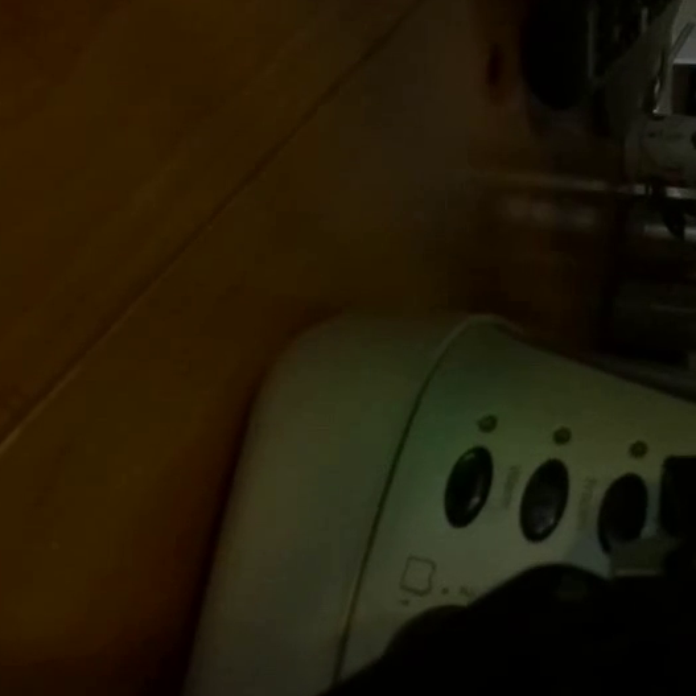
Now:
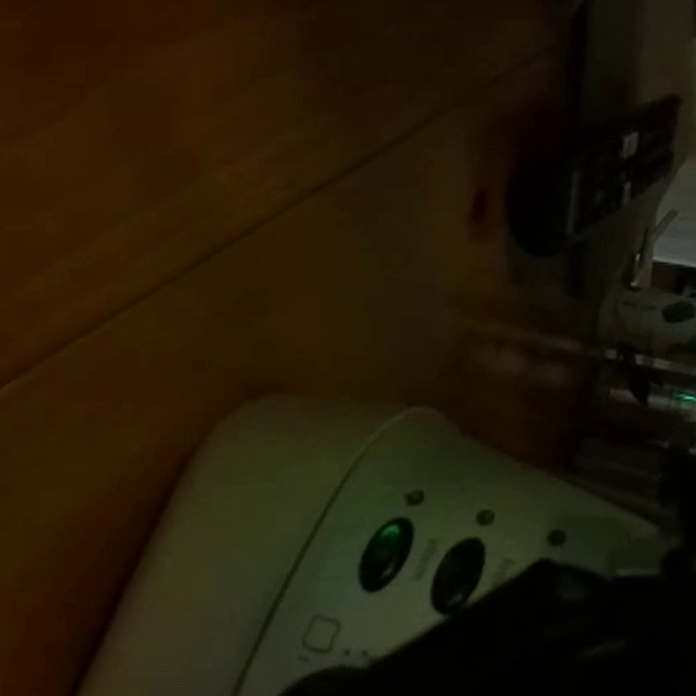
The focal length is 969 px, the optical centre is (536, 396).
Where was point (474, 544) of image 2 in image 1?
[556, 466]
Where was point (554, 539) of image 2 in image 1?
[636, 451]
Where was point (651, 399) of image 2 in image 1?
[688, 231]
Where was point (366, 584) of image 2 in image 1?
[453, 519]
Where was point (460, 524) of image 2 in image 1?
[538, 447]
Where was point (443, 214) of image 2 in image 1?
[459, 86]
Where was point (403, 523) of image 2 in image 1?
[480, 452]
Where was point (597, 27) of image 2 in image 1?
out of view
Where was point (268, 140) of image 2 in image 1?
[274, 53]
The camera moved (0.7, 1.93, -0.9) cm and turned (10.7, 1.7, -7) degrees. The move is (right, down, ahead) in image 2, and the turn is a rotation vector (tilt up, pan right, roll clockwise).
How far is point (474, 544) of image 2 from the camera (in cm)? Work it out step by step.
Match in image 1: (556, 466)
Lens distortion: small
Corrected for the turn = (556, 466) rotated by (-10.7, -1.7, 7) degrees = (507, 652)
Parallax in y = 652 − 544 = 108 px
Pixels from centre = 652 − 396 = 256 px
Depth = (focal length × move down − pixels from centre × move ahead) ÷ parallax = (969 × 1.93 − 256 × (-0.9)) ÷ 108 = (1870.17 − (-230.4)) ÷ 108 = 2100.57 ÷ 108 = 19.4 cm
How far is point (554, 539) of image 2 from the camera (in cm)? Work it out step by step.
Match in image 1: (636, 451)
Lens distortion: small
Corrected for the turn = (636, 451) rotated by (-10.7, -1.7, 7) degrees = (591, 646)
Parallax in y = 646 − 539 = 107 px
Pixels from centre = 646 − 396 = 250 px
Depth = (focal length × move down − pixels from centre × move ahead) ÷ parallax = (969 × 1.93 − 250 × (-0.9)) ÷ 107 = (1870.17 − (-225)) ÷ 107 = 2095.17 ÷ 107 = 19.6 cm
